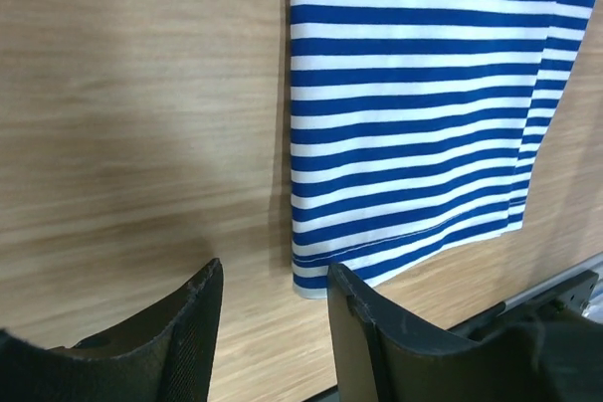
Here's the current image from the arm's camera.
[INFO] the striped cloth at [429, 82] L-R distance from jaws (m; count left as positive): -0.066
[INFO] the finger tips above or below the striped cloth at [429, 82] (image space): below
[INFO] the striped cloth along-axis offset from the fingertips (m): 0.071
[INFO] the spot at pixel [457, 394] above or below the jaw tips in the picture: below
